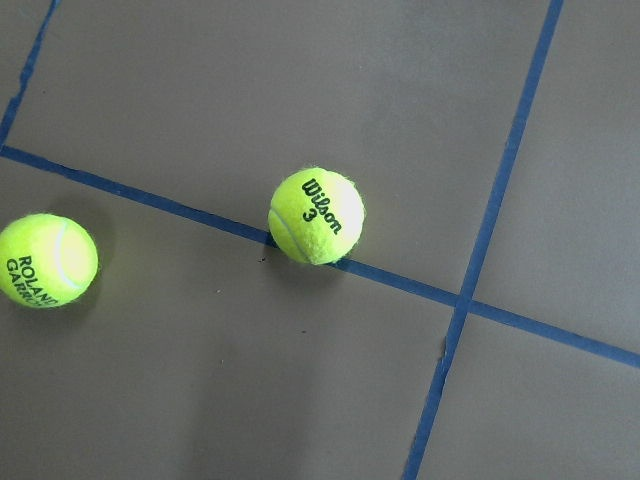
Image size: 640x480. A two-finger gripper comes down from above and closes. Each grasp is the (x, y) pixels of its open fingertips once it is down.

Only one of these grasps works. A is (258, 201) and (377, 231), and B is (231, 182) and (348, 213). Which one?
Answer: A

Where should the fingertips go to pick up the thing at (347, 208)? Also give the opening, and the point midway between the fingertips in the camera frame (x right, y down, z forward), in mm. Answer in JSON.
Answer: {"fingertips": [[258, 240], [374, 197]], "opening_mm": 89, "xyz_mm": [-4, -14, 332]}

